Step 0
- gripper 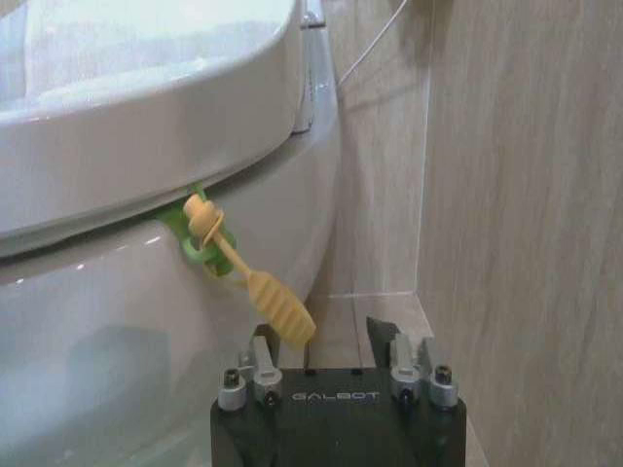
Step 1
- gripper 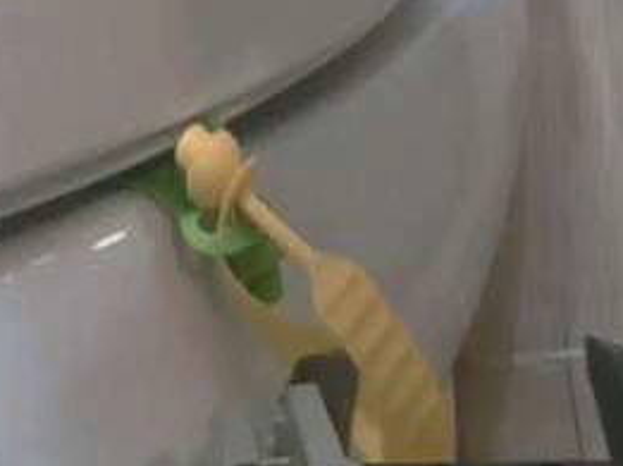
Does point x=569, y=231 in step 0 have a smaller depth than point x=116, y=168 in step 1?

nope

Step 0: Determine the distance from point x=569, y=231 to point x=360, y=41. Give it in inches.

22.3 inches

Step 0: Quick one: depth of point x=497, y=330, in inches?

19.4 inches

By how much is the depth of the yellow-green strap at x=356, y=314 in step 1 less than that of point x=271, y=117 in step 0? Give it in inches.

2.5 inches

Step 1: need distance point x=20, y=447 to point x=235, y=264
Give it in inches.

2.5 inches

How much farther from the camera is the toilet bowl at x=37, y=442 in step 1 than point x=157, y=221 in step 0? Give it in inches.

1.4 inches

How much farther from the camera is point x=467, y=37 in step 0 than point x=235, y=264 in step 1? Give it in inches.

13.8 inches

